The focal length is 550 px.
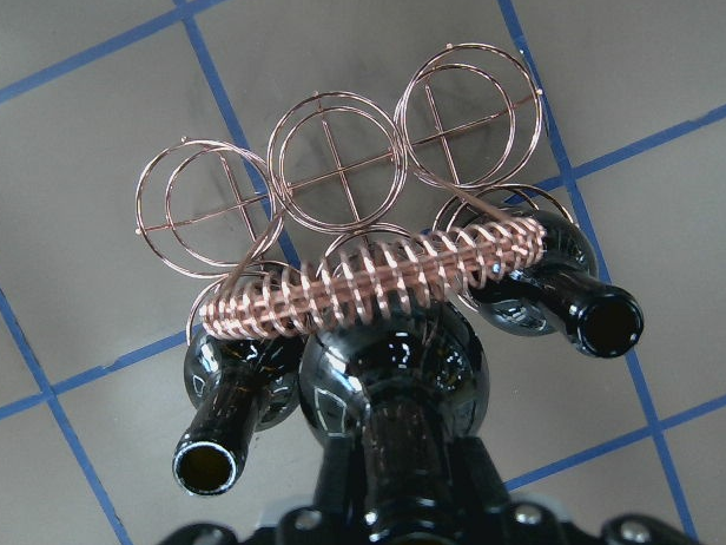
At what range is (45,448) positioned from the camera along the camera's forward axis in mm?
487

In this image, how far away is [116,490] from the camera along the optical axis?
0.494 meters

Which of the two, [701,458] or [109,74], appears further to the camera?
[701,458]

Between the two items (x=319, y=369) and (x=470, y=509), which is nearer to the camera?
(x=470, y=509)

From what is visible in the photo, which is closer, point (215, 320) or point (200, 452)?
point (215, 320)

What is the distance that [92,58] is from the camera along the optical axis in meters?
0.437

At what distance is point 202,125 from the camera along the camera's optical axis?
44.6 centimetres

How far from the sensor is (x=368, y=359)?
0.593 feet

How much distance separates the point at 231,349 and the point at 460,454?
0.176m

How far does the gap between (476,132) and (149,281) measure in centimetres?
30.1

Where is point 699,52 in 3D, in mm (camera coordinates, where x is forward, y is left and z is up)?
(441, -273, 178)

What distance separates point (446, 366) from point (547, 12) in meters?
0.364

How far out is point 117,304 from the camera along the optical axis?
46.8 cm

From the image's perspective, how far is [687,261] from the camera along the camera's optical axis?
1.532 feet

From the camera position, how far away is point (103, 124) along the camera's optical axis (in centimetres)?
44.4

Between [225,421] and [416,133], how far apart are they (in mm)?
299

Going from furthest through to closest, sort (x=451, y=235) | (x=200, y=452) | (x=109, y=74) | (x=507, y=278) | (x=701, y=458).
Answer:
(x=701, y=458) → (x=109, y=74) → (x=507, y=278) → (x=200, y=452) → (x=451, y=235)

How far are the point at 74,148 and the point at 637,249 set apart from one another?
476 millimetres

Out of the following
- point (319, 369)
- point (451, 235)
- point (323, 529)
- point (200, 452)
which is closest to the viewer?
point (323, 529)

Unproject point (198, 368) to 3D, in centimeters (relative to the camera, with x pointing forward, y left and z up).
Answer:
(30.4, 9.1, -5.3)

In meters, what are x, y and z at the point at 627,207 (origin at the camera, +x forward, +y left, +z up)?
(0.460, -0.222, 0.055)

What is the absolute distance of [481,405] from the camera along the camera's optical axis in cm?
20.6

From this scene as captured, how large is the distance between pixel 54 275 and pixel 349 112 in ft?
0.930
